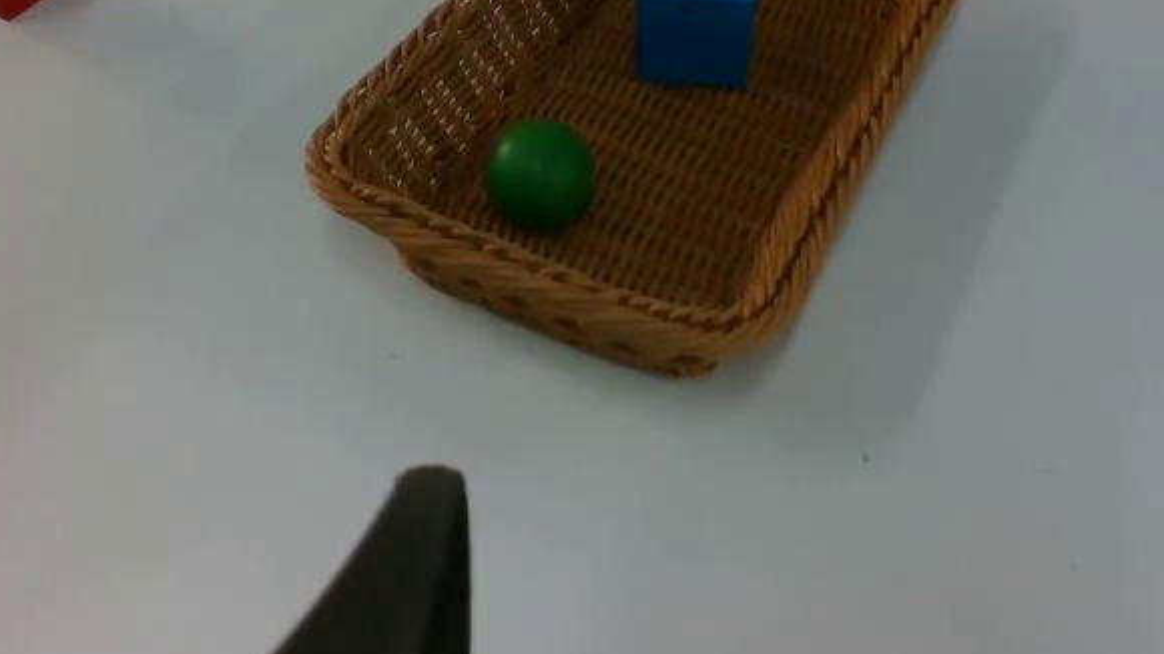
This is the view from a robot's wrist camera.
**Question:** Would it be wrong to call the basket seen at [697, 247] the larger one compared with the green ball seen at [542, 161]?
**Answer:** no

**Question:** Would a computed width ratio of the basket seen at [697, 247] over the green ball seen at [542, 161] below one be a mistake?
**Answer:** yes

